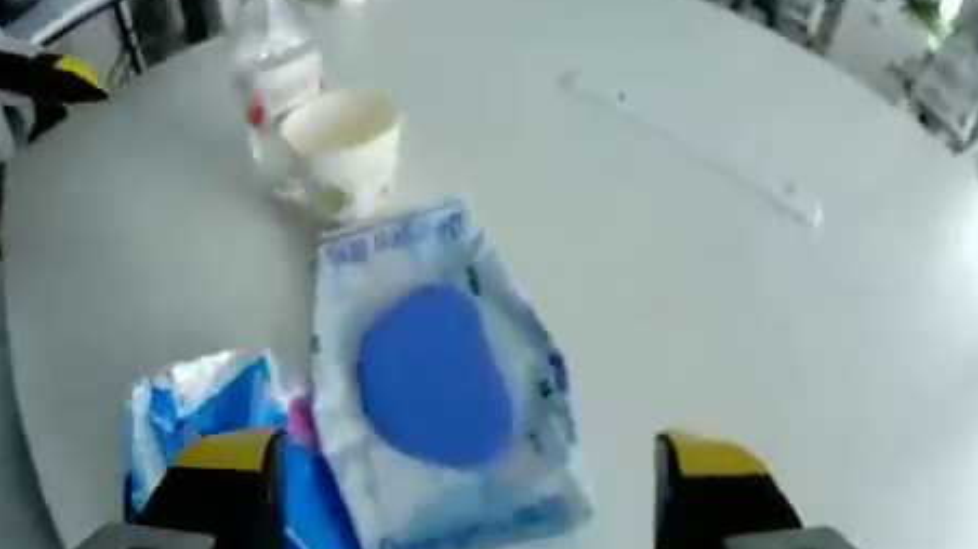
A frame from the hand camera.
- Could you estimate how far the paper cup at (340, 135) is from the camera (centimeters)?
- 27.4 cm
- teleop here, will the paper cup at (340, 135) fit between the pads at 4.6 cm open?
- Nope
